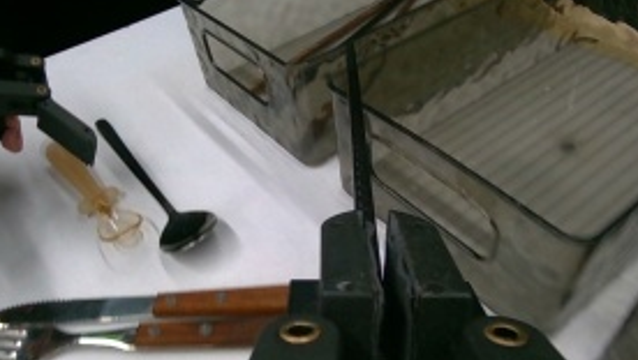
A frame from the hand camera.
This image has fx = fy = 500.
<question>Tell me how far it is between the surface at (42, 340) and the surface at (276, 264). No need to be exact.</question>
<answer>128 millimeters</answer>
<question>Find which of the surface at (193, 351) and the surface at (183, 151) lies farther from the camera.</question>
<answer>the surface at (183, 151)</answer>
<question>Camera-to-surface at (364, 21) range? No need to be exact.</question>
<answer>467 millimeters</answer>
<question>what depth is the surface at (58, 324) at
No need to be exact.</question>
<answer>263 millimeters</answer>
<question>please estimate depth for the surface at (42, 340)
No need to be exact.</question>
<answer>256 millimeters</answer>
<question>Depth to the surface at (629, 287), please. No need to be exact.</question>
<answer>241 millimeters</answer>
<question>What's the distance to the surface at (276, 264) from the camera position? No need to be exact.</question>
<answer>279 millimeters</answer>
